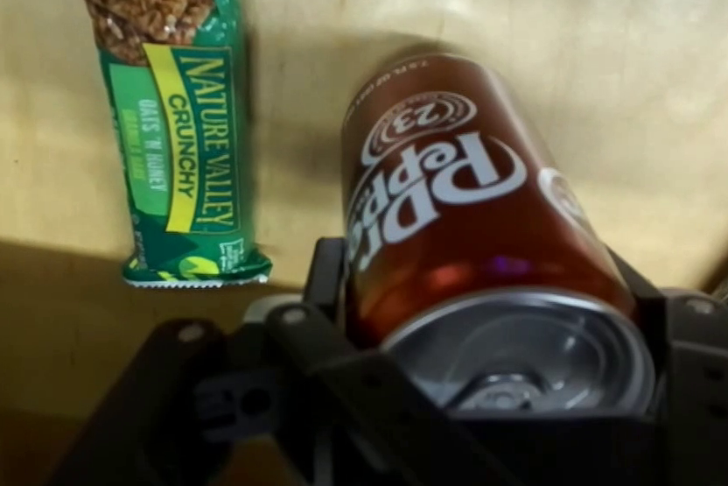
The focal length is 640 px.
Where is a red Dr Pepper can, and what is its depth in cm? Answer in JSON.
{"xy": [493, 303], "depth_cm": 11.6}
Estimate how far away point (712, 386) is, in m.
0.090
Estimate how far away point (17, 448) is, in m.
0.323
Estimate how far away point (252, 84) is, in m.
0.212
